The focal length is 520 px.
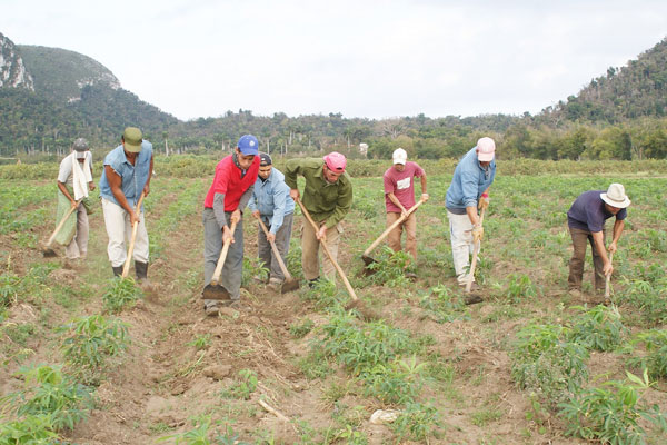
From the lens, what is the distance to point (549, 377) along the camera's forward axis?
140 inches

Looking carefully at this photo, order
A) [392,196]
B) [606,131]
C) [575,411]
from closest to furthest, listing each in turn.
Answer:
[575,411], [392,196], [606,131]

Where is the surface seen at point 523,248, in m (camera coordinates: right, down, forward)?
(3.14, 0.43, 8.62)

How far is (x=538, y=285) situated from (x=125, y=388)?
4.99m

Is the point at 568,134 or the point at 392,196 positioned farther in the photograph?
the point at 568,134

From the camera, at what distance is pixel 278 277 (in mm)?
7055

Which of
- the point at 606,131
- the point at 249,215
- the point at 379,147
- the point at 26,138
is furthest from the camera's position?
the point at 26,138

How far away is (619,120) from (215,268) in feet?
245

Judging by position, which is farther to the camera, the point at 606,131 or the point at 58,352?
the point at 606,131

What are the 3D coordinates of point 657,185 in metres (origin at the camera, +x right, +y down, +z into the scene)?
(10.78, -1.24, 17.28)

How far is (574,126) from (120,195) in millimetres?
62391

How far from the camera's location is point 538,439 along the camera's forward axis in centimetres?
334

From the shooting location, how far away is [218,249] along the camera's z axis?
5676 mm

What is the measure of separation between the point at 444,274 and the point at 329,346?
3274mm

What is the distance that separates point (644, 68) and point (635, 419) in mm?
86480

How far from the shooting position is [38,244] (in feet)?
29.3

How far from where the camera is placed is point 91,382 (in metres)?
3.79

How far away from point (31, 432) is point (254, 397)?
4.72ft

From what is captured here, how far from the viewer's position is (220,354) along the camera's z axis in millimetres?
4406

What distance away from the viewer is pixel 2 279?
5625mm

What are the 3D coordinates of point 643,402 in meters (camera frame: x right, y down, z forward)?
(2.21, 1.28, 3.70)

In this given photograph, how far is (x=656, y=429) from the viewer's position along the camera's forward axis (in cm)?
344

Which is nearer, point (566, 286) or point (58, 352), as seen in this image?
point (58, 352)
